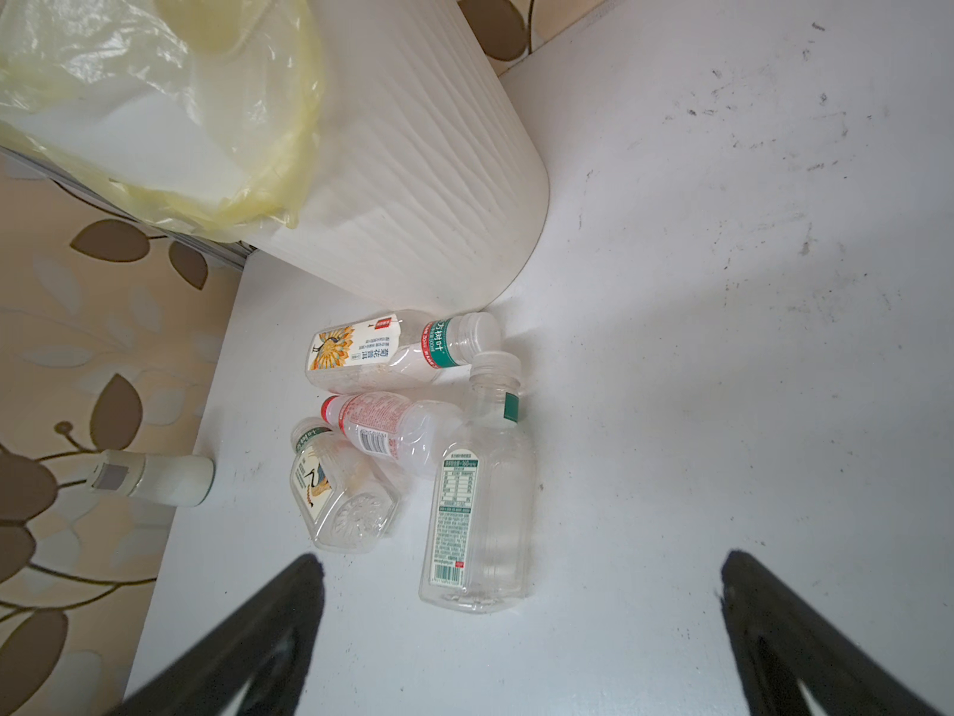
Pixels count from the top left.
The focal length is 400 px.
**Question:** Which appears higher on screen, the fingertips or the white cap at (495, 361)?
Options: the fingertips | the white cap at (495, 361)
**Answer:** the white cap at (495, 361)

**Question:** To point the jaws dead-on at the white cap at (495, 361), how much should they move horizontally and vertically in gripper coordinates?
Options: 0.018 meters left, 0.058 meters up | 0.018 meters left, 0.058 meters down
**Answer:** 0.018 meters left, 0.058 meters down

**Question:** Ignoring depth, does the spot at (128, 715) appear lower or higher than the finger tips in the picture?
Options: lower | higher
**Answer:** lower

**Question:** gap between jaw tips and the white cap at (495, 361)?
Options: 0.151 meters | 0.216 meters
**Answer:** 0.216 meters

